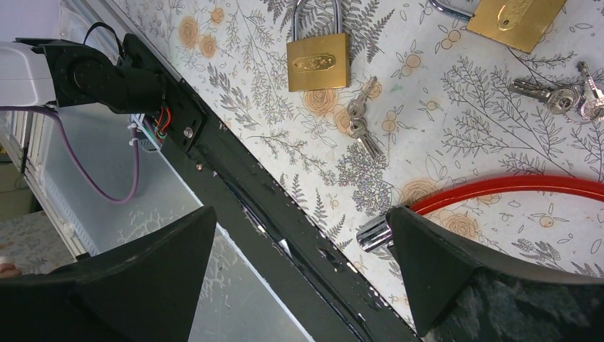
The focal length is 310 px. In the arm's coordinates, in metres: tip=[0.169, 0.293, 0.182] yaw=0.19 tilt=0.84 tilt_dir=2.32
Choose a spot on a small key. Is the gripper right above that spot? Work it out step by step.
Small key: pixel (357, 130)
Where the gripper would land: (398, 162)
Error right in the picture ≈ -0.040 m
Error up in the picture ≈ 0.030 m
Picture right, in the arm's axes = (cos(yaw), sin(yaw)) = (cos(0.19), sin(0.19)) = (0.982, 0.189)
Picture up, in the arm's axes = (-sin(yaw), cos(yaw)) = (-0.189, 0.982)
Move = error right × picture right + error up × picture up = -0.040 × (0.982, 0.189) + 0.030 × (-0.189, 0.982) = (-0.045, 0.022) m
Target = tip + move = (0.169, 0.293) + (-0.045, 0.022) = (0.124, 0.315) m
Length of the move = √((-0.045)² + 0.022²) = 0.050 m
Lined up (within 0.02 m)? 0.050 ≥ 0.02, so no
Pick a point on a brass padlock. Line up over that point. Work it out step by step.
Brass padlock: pixel (318, 53)
Where the gripper would land: (398, 162)
Error right in the picture ≈ -0.079 m
Error up in the picture ≈ 0.105 m
Picture right, in the arm's axes = (cos(yaw), sin(yaw)) = (cos(0.19), sin(0.19)) = (0.982, 0.189)
Picture up, in the arm's axes = (-sin(yaw), cos(yaw)) = (-0.189, 0.982)
Move = error right × picture right + error up × picture up = -0.079 × (0.982, 0.189) + 0.105 × (-0.189, 0.982) = (-0.097, 0.088) m
Target = tip + move = (0.169, 0.293) + (-0.097, 0.088) = (0.072, 0.381) m
Length of the move = √((-0.097)² + 0.088²) = 0.131 m
Lined up before the move (within 0.02 m)? 0.131 ≥ 0.02, so no
